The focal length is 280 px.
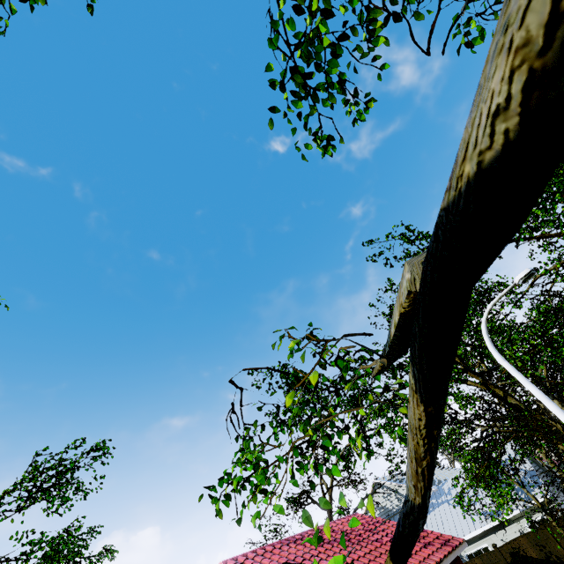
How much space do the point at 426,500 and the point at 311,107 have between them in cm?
430

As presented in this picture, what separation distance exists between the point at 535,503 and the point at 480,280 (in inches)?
614

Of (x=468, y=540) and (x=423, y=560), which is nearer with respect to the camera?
(x=423, y=560)

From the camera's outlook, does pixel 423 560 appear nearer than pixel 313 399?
No

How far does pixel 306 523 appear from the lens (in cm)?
231

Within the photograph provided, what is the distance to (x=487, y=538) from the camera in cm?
2009

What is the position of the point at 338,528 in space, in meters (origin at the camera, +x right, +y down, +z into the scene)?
(3.20, 13.85, 15.85)

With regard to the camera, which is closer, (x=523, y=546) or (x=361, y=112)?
(x=361, y=112)

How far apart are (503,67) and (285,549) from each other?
18.3m

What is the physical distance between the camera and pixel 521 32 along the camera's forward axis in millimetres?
469

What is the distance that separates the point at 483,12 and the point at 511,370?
26.4 ft

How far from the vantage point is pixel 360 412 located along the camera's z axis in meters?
2.45

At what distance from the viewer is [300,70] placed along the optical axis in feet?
11.0

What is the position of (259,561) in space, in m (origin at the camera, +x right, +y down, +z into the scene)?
(-0.97, 12.10, 12.20)

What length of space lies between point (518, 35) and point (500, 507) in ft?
57.5

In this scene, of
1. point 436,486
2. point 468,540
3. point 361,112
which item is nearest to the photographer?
point 361,112

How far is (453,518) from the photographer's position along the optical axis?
72.9 feet

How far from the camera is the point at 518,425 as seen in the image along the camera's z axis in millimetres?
9367

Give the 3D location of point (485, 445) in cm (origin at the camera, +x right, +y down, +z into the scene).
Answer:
(985, 793, 1368)

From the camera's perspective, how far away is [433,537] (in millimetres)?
14836

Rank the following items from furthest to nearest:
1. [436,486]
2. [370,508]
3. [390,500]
1. [390,500]
2. [436,486]
3. [370,508]

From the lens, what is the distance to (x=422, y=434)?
1.11 m

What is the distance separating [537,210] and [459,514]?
26.4m
